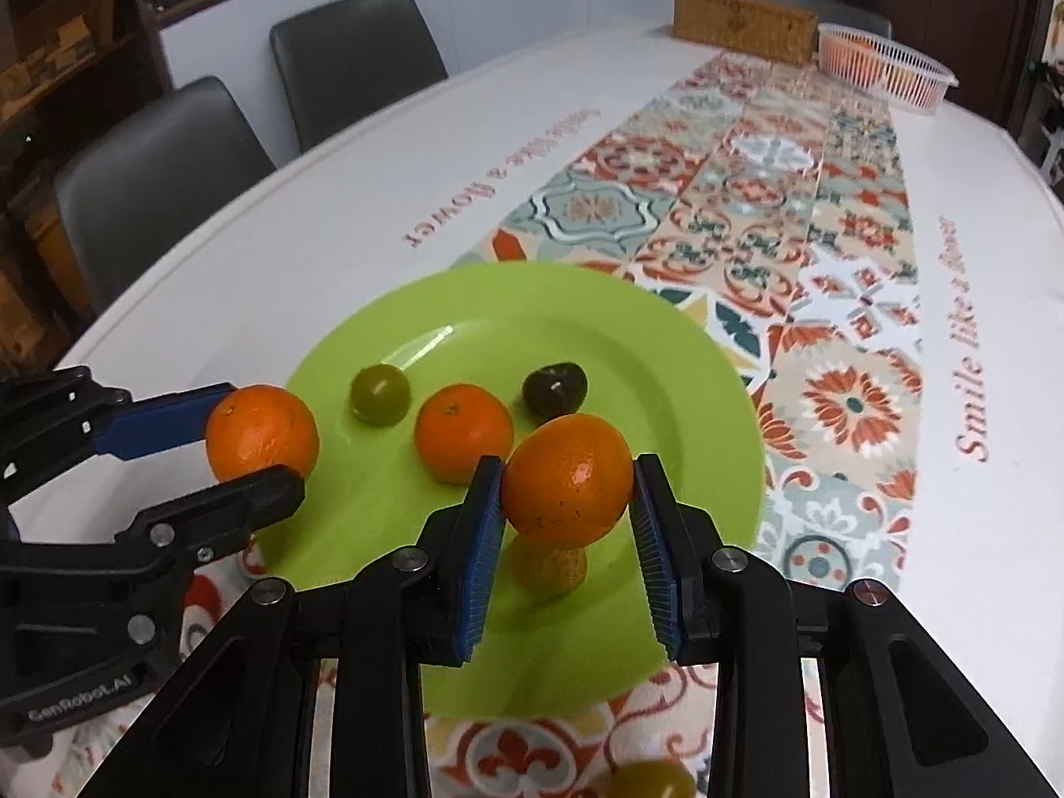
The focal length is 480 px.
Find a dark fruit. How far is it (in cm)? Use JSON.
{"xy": [555, 388], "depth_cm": 19.9}
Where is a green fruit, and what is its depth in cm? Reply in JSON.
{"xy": [379, 394], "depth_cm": 20.2}
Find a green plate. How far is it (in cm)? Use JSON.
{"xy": [671, 363], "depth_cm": 21.9}
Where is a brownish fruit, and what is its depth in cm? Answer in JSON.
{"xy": [554, 571], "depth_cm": 15.0}
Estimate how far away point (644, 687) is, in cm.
13.8
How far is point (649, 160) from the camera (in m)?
0.39
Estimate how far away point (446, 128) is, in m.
0.47
